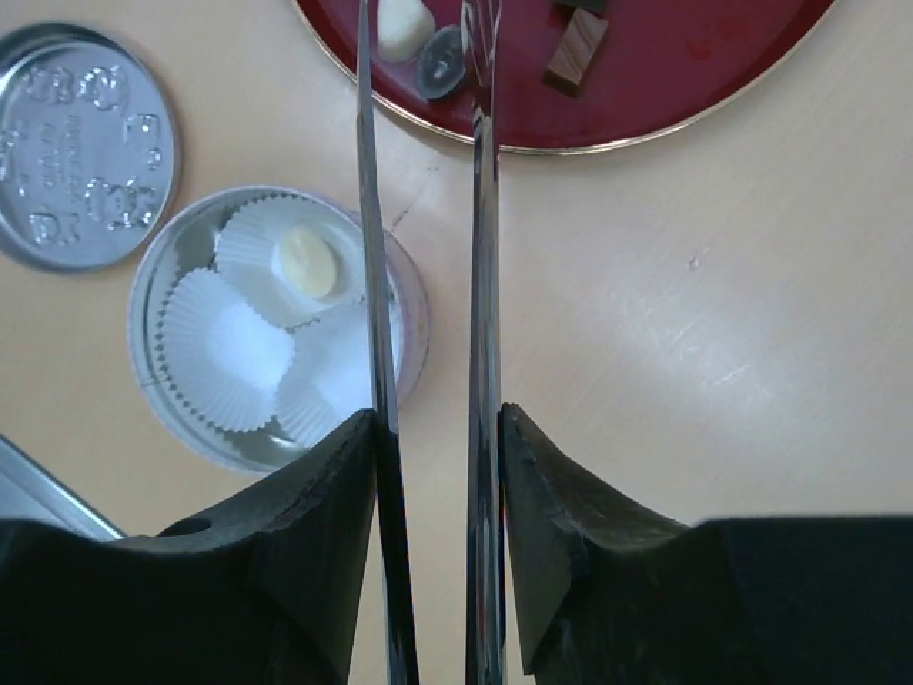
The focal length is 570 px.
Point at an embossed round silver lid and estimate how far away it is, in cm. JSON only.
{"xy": [87, 124], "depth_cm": 31.7}
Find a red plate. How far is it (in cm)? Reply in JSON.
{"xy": [676, 57], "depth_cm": 27.3}
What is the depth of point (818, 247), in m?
0.277
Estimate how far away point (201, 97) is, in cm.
31.0
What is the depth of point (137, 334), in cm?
26.5
